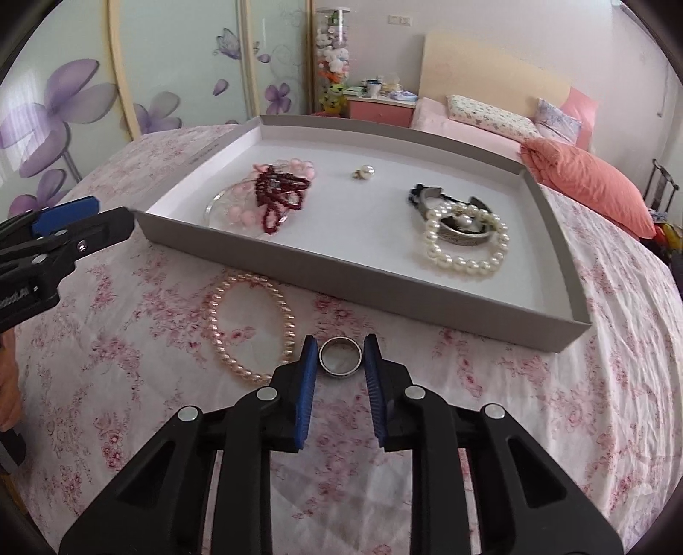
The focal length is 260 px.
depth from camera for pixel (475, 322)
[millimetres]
The distance from the camera to pixel (475, 322) is 122 millimetres.
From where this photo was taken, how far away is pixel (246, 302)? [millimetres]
Along the camera's viewing axis, pixel (246, 302) is 146 millimetres out.
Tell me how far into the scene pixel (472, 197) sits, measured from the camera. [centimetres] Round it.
From the lens, pixel (472, 197) is about 20 centimetres away.
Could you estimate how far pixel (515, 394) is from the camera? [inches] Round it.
In camera coordinates, pixel (515, 394) has a depth of 4 inches.
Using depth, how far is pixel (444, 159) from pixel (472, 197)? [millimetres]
The actual distance between pixel (444, 159) and pixel (472, 197) is close to 74 millimetres.
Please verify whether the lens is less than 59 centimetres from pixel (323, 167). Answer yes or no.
yes
